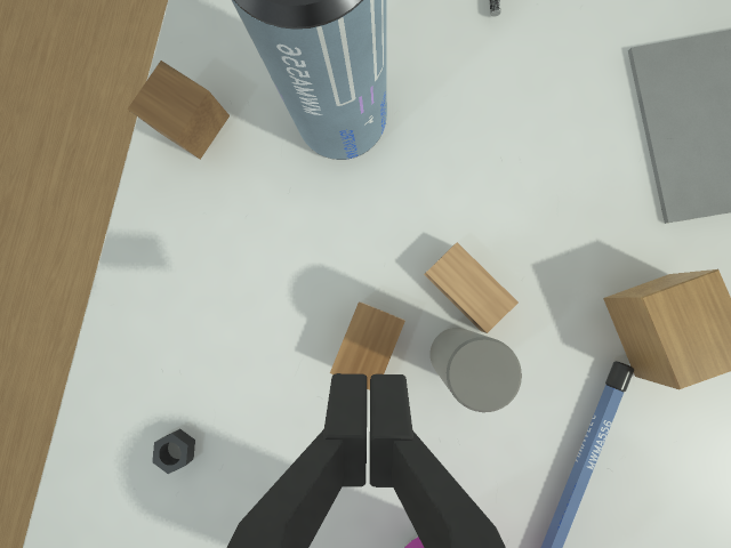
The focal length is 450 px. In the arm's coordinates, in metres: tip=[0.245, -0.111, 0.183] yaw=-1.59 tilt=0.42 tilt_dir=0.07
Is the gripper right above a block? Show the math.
Block: pixel (368, 343)
Spot straight below the gripper: (376, 358)
Error right in the image: about -0.005 m
Error up in the image: about 0.008 m
Image right, in the arm's axes = (cos(yaw), sin(yaw)) = (cos(-1.59), sin(-1.59)) = (-0.019, -1.000)
Image up, in the arm's axes = (-sin(yaw), cos(yaw)) = (1.000, -0.019)
Move = error right * image right + error up * image up = -0.005 * (-0.019, -1.000) + 0.008 * (1.000, -0.019) = (0.008, 0.005) m
Goal = tip + move = (0.245, -0.111) + (0.008, 0.005) = (0.253, -0.106) m
Length of the move = sqrt(0.008^2 + 0.005^2) = 0.009 m
Lined up (within 0.02 m)? 0.009 < 0.02, so yes
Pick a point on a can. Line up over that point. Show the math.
Can: pixel (326, 67)
Spot straight below the gripper: (376, 358)
Error right in the image: about -0.018 m
Error up in the image: about 0.113 m
Image right, in the arm's axes = (cos(yaw), sin(yaw)) = (cos(-1.59), sin(-1.59)) = (-0.019, -1.000)
Image up, in the arm's axes = (-sin(yaw), cos(yaw)) = (1.000, -0.019)
Move = error right * image right + error up * image up = -0.018 * (-0.019, -1.000) + 0.113 * (1.000, -0.019) = (0.113, 0.016) m
Goal = tip + move = (0.245, -0.111) + (0.113, 0.016) = (0.358, -0.095) m
Length of the move = sqrt(0.113^2 + 0.016^2) = 0.114 m
Lined up to begin with (within 0.02 m)? 0.114 >= 0.02, so no
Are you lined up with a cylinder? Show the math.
Cylinder: pixel (476, 369)
Spot straight below the gripper: (376, 358)
Error right in the image: about 0.042 m
Error up in the image: about 0.003 m
Image right, in the arm's axes = (cos(yaw), sin(yaw)) = (cos(-1.59), sin(-1.59)) = (-0.019, -1.000)
Image up, in the arm's axes = (-sin(yaw), cos(yaw)) = (1.000, -0.019)
Move = error right * image right + error up * image up = 0.042 * (-0.019, -1.000) + 0.003 * (1.000, -0.019) = (0.002, -0.042) m
Goal = tip + move = (0.245, -0.111) + (0.002, -0.042) = (0.247, -0.153) m
Length of the move = sqrt(0.002^2 + (-0.042)^2) = 0.042 m
Lined up (within 0.02 m)? 0.042 >= 0.02, so no
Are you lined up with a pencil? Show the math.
Pencil: pixel (588, 454)
Spot straight below the gripper: (376, 358)
Error right in the image: about 0.113 m
Error up in the image: about -0.050 m
Image right, in the arm's axes = (cos(yaw), sin(yaw)) = (cos(-1.59), sin(-1.59)) = (-0.019, -1.000)
Image up, in the arm's axes = (-sin(yaw), cos(yaw)) = (1.000, -0.019)
Move = error right * image right + error up * image up = 0.113 * (-0.019, -1.000) + (-0.050) * (1.000, -0.019) = (-0.052, -0.112) m
Goal = tip + move = (0.245, -0.111) + (-0.052, -0.112) = (0.193, -0.223) m
Length of the move = sqrt((-0.052)^2 + (-0.112)^2) = 0.123 m
Lined up (within 0.02 m)? 0.123 >= 0.02, so no
